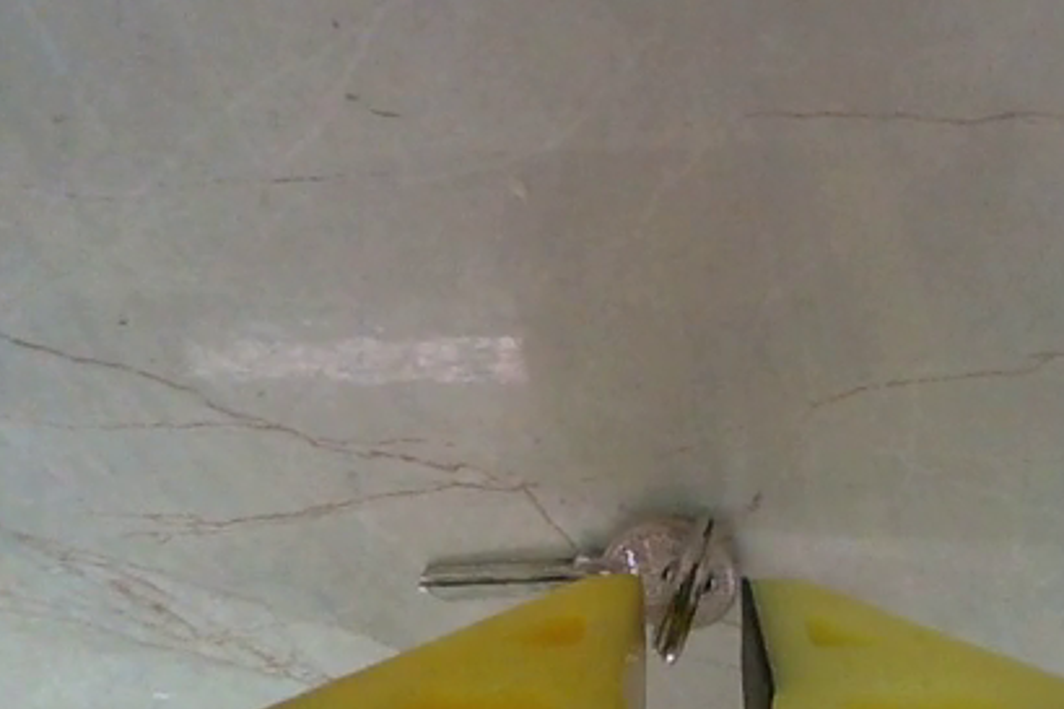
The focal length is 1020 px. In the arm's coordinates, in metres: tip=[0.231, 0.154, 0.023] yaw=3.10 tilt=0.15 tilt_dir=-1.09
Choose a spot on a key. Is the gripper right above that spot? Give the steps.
Key: at (660, 557)
Going straight down, the gripper lands at: (703, 542)
Error right in the image ≈ -0.004 m
Error up in the image ≈ -0.001 m
Image right, in the arm's axes = (cos(yaw), sin(yaw)) = (cos(3.10), sin(3.10)) = (-0.999, 0.042)
Image up, in the arm's axes = (-sin(yaw), cos(yaw)) = (-0.042, -0.999)
Move = error right * image right + error up * image up = -0.004 * (-0.999, 0.042) + (-0.001) * (-0.042, -0.999) = (0.004, 0.001) m
Goal = tip + move = (0.231, 0.154) + (0.004, 0.001) = (0.235, 0.155) m
Distance to move = sqrt(0.004^2 + 0.001^2) = 0.004 m
Lined up (within 0.02 m)? 0.004 < 0.02, so yes
